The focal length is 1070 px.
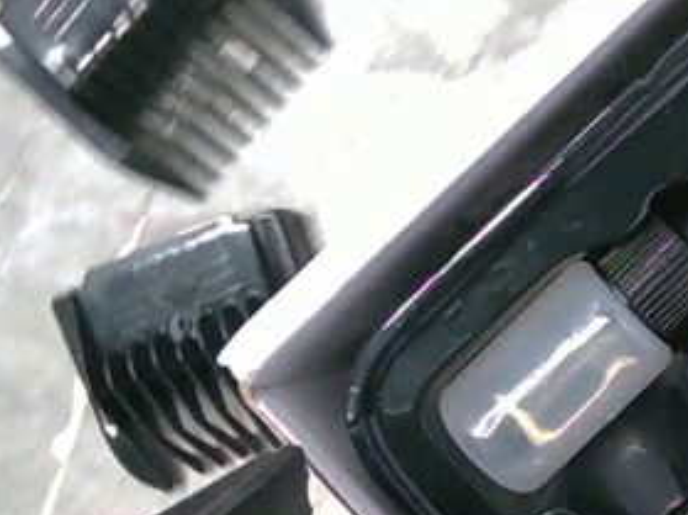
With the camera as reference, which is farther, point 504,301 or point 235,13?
point 235,13

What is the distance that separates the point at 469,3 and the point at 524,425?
3.57 inches

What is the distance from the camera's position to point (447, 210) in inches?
5.78

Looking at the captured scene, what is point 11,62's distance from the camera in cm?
22.1

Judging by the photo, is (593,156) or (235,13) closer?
(593,156)

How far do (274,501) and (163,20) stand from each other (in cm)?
10.7

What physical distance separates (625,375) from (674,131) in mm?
35

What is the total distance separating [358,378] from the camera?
0.502 feet

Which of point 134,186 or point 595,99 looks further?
point 134,186

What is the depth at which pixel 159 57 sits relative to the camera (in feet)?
0.70

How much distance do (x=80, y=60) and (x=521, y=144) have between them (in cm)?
10.1

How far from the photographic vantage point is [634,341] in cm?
14.4

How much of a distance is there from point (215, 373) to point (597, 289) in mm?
90

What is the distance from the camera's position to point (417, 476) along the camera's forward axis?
0.492 feet

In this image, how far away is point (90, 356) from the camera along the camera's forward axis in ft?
0.71

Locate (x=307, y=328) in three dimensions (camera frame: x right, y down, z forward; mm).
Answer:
(-4, 10, 150)

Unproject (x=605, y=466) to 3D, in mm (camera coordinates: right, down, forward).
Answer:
(37, 29, 145)

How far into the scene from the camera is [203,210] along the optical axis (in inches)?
8.63

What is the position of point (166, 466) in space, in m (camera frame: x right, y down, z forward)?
(-0.034, 0.041, 0.218)

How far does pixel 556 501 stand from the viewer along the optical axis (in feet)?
0.48

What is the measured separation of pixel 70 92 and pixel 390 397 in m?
0.10
